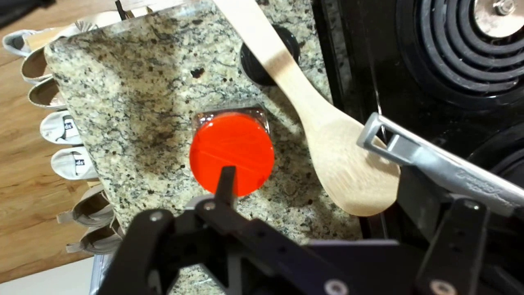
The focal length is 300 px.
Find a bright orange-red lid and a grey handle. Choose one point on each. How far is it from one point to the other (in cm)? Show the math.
Bright orange-red lid: at (231, 140), depth: about 19.1 cm
Grey handle: at (453, 173), depth: about 18.5 cm
Offset in the image plane: about 13.9 cm
Depth offset = 19.1 - 18.5 = 0.6 cm
Distance = sqrt(offset in the image plane^2 + depth offset^2) = sqrt(13.9^2 + 0.6^2) = 13.9 cm
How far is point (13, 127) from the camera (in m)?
1.116
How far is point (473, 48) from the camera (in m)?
0.275
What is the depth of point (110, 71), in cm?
31.3
